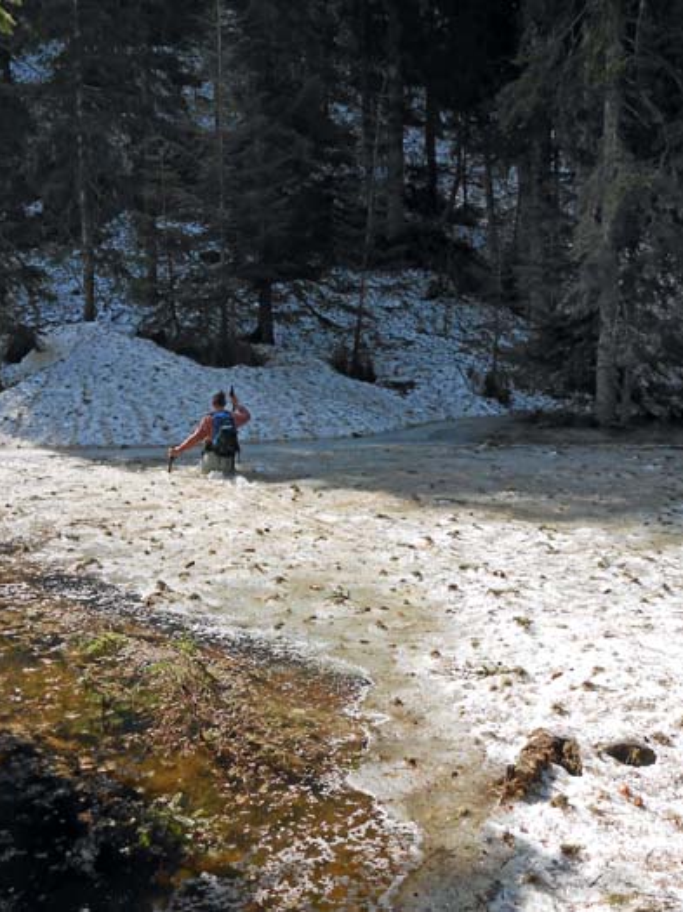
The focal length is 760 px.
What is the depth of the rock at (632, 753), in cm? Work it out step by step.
Edges: (602, 748), (656, 759)
Real span ~ 31.0 cm
Apparent span = sqrt((656 - 602)**2 + (759 - 748)**2) = 55 px
Depth = focal length * real span / apparent span = 760 * 31.0 / 55 = 428.4 cm
